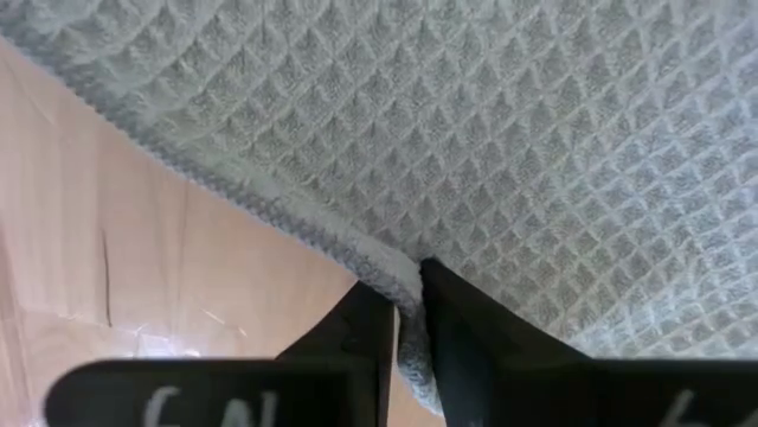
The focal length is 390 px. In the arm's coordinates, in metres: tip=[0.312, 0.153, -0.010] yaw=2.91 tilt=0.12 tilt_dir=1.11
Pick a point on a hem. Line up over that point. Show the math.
Hem: at (377, 267)
Going straight down, the gripper lands at: (416, 278)
Error right in the image ≈ -0.011 m
Error up in the image ≈ 0.012 m
Image right, in the arm's axes = (cos(yaw), sin(yaw)) = (cos(2.91), sin(2.91)) = (-0.973, 0.230)
Image up, in the arm's axes = (-sin(yaw), cos(yaw)) = (-0.230, -0.973)
Move = error right * image right + error up * image up = -0.011 * (-0.973, 0.230) + 0.012 * (-0.230, -0.973) = (0.008, -0.014) m
Target = tip + move = (0.312, 0.153) + (0.008, -0.014) = (0.320, 0.139) m
Length of the move = sqrt(0.008^2 + (-0.014)^2) = 0.016 m
Already lined up (within 0.02 m)? 0.016 < 0.02, so yes
